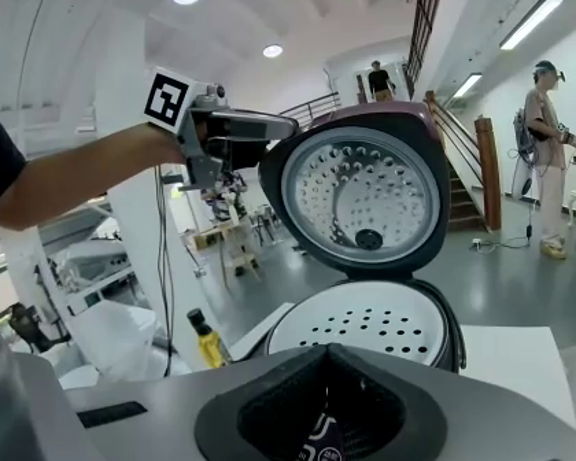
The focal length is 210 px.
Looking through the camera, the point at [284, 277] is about 7.9 feet away.
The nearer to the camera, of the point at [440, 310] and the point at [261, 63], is the point at [440, 310].
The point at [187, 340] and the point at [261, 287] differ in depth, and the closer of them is the point at [187, 340].
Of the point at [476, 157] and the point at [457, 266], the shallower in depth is the point at [457, 266].
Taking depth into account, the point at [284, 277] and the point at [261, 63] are 24.2 feet apart.
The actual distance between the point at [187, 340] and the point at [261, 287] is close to 4.1 feet.
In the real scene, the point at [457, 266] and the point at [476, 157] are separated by 5.2 feet, point to point.
